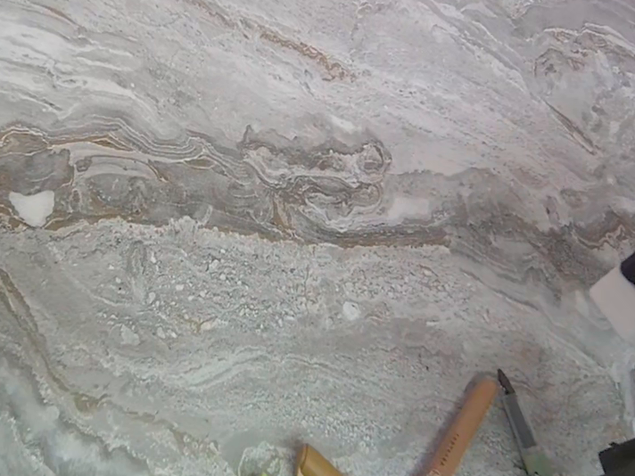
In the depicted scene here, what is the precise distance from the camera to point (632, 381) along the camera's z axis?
429 mm

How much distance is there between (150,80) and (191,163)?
0.05 m

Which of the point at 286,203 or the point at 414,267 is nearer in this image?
the point at 286,203

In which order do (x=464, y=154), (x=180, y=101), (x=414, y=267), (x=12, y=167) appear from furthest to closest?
(x=464, y=154) > (x=414, y=267) > (x=180, y=101) > (x=12, y=167)

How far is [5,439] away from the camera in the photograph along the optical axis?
0.24 m

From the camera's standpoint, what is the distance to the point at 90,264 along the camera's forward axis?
282mm

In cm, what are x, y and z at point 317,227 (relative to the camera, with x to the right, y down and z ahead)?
(-0.2, -0.7, 35.4)

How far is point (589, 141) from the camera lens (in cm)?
50.1

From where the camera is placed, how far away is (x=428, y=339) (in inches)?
14.32

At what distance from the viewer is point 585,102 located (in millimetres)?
517

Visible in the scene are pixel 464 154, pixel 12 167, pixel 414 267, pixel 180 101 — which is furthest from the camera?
pixel 464 154

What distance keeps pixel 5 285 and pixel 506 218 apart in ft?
1.04

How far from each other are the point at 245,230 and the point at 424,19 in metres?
0.24

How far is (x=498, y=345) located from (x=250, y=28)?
23.9 centimetres

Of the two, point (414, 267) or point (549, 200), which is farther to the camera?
point (549, 200)

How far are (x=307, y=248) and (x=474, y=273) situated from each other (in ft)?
0.38

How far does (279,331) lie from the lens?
32.0cm

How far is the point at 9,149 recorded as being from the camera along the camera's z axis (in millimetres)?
280

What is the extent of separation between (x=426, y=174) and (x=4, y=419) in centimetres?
28.3

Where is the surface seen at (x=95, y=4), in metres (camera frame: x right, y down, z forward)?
(-0.132, -0.130, 0.332)

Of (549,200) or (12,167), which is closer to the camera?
(12,167)

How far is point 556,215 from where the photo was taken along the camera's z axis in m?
0.45

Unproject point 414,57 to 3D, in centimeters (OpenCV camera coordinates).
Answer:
(6.7, -12.5, 44.3)
